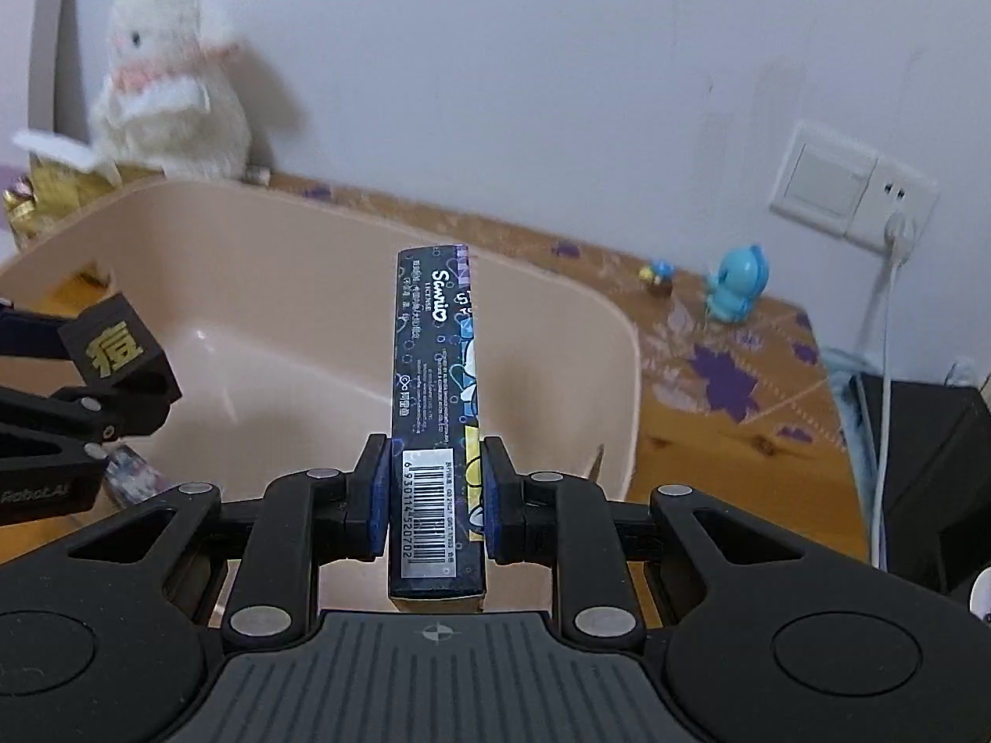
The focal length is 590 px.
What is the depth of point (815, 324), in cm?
52.2
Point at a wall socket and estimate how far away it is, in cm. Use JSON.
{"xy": [848, 187], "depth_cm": 43.2}
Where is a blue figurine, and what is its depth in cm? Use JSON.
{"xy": [742, 281], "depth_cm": 44.8}
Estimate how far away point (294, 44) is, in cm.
50.9
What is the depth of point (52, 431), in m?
0.139
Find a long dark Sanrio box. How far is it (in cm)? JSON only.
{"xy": [437, 394], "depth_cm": 14.2}
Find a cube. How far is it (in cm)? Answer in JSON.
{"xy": [116, 367], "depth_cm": 18.7}
